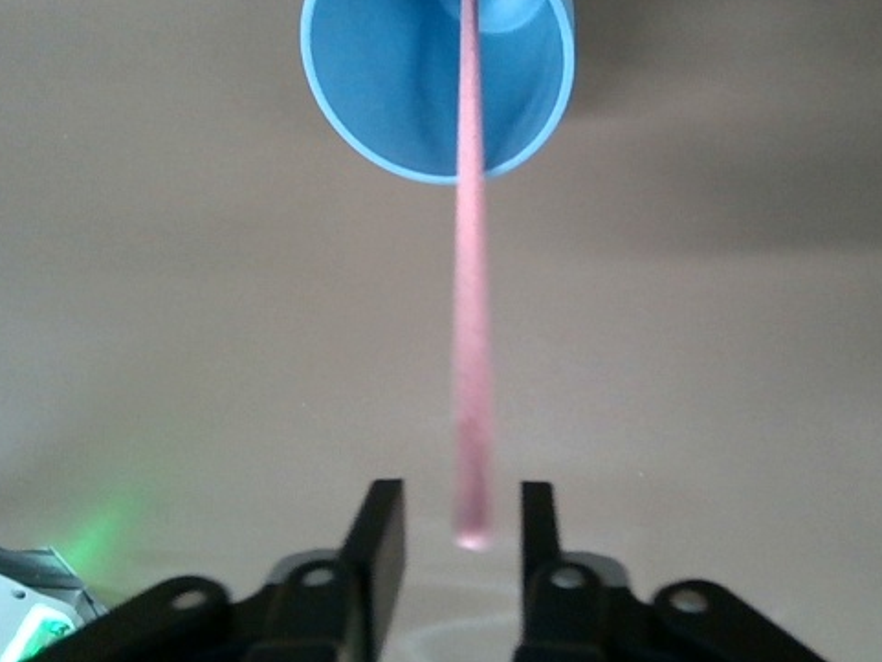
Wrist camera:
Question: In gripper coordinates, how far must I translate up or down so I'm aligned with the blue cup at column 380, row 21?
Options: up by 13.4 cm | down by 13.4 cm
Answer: up by 13.4 cm

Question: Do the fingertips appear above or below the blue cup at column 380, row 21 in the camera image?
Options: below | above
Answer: below

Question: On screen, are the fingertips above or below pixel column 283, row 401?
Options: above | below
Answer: below

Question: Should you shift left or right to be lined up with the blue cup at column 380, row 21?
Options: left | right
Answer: left

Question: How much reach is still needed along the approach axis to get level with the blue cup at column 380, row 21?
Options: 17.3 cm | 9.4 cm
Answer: 9.4 cm

